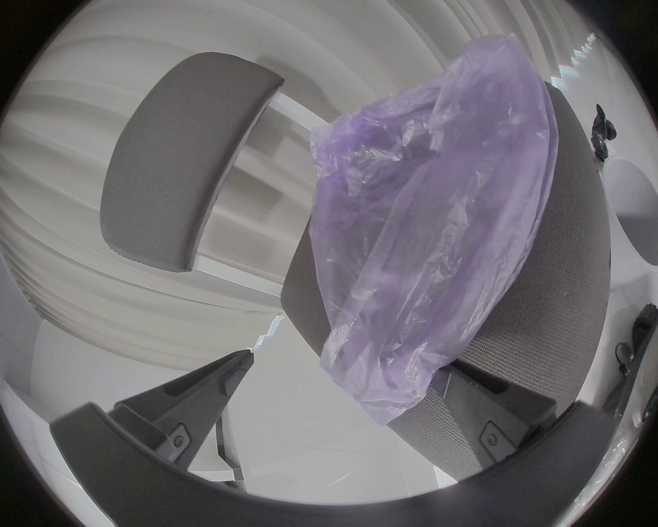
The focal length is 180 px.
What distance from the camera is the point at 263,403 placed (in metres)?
1.022

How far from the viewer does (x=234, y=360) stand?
0.248 feet

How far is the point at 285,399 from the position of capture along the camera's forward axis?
869 mm

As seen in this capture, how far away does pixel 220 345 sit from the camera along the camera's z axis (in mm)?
1210

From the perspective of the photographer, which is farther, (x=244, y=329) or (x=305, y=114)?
(x=244, y=329)

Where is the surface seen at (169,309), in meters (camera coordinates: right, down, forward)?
(-0.925, 0.264, 0.804)

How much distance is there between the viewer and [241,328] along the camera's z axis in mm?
1129

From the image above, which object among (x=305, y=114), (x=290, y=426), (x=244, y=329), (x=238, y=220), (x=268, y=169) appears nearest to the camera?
(x=305, y=114)

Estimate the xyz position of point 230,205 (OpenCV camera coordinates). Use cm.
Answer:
(-27.4, -16.5, 44.7)

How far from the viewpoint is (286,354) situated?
1024 mm

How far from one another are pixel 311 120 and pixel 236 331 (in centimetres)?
129.3

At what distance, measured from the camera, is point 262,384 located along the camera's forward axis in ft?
3.672

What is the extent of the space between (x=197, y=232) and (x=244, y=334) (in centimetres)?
119.0

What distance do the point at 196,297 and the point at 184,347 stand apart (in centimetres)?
77.5

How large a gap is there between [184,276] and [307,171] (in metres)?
0.580

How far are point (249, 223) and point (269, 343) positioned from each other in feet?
3.434

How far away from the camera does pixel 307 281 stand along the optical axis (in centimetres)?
25.9

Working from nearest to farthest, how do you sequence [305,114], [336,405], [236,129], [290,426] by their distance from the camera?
[236,129]
[305,114]
[336,405]
[290,426]

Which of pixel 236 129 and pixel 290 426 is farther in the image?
pixel 290 426

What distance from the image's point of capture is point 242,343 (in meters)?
1.277

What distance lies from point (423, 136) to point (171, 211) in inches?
12.96

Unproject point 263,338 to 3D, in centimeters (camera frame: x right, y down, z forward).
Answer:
(-51.1, 58.9, 129.7)

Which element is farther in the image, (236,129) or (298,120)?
(298,120)
